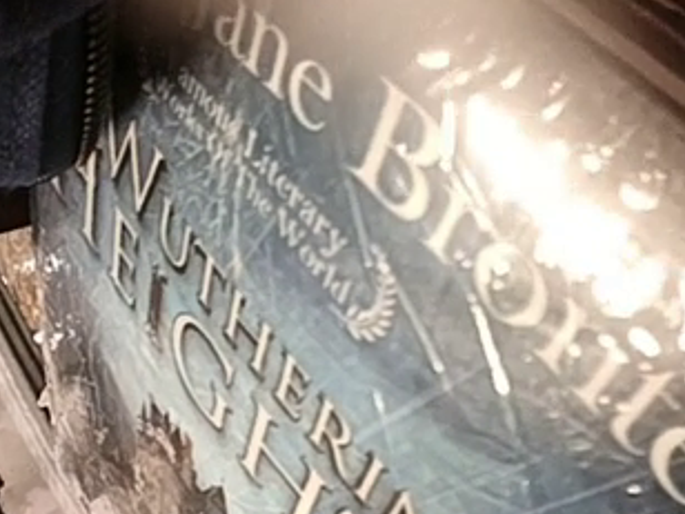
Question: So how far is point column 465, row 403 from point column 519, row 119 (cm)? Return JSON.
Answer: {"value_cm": 2.7}

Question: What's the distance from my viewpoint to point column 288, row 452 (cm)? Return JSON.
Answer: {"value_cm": 9.9}

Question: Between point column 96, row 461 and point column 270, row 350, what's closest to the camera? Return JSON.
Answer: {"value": "point column 270, row 350"}

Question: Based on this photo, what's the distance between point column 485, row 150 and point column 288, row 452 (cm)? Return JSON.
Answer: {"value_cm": 5.6}

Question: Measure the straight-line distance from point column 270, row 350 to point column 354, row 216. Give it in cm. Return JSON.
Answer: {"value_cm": 2.7}

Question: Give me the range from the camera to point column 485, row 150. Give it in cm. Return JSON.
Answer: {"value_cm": 5.9}

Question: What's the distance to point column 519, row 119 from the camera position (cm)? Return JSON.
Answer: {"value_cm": 5.6}

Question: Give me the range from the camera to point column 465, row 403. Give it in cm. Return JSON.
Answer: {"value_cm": 6.8}

